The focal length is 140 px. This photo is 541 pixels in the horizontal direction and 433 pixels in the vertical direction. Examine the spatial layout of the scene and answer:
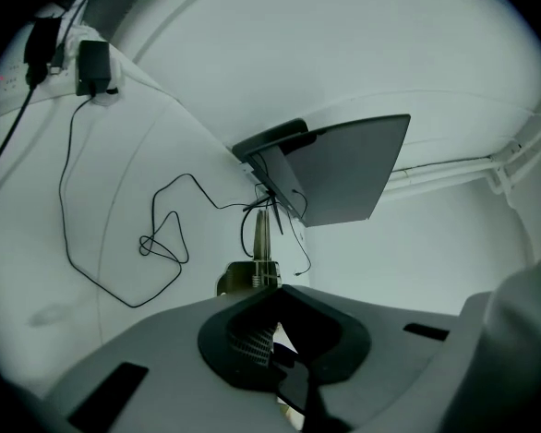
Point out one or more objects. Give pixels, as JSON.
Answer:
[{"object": "metal clip", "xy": [258, 260]}]

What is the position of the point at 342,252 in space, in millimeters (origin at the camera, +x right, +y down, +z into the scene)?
(604, 302, 1057)

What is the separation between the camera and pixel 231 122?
42.2cm

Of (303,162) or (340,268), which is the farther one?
(340,268)

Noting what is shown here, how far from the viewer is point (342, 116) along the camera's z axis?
40.4cm

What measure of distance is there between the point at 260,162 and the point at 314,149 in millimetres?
132

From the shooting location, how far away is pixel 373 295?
0.850 metres

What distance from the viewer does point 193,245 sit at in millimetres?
263

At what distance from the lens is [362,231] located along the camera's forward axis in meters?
1.024

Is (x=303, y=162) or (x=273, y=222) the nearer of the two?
(x=303, y=162)

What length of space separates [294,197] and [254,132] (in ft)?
0.919

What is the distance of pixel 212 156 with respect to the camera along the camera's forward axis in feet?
1.186

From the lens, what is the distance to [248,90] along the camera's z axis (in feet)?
1.070

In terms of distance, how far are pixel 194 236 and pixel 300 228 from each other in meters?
0.938

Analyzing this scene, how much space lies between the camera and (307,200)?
1.664 feet

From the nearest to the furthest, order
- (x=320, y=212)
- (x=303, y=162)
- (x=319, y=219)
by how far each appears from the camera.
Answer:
1. (x=303, y=162)
2. (x=320, y=212)
3. (x=319, y=219)

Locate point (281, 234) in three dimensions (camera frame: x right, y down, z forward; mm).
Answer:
(54, 90, 707)

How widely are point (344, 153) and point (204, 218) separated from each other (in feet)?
1.161
